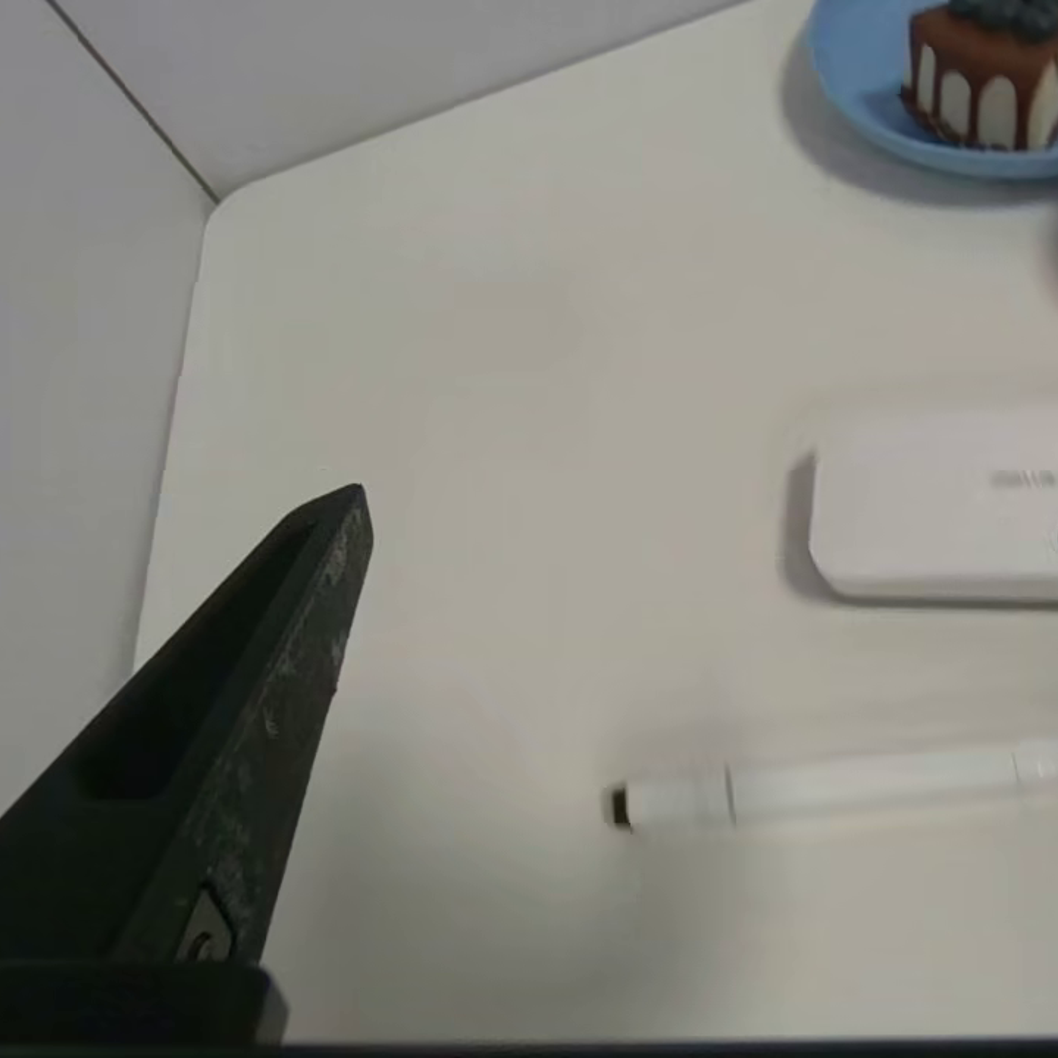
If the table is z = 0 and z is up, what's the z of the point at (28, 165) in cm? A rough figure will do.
10 cm

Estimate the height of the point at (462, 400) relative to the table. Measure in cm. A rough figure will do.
0 cm

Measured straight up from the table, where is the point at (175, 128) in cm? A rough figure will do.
4 cm

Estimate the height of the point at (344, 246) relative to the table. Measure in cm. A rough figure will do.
0 cm

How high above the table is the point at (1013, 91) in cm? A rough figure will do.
4 cm

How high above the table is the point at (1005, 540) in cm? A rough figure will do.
3 cm

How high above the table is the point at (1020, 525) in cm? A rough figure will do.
3 cm

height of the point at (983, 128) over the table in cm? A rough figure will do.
2 cm

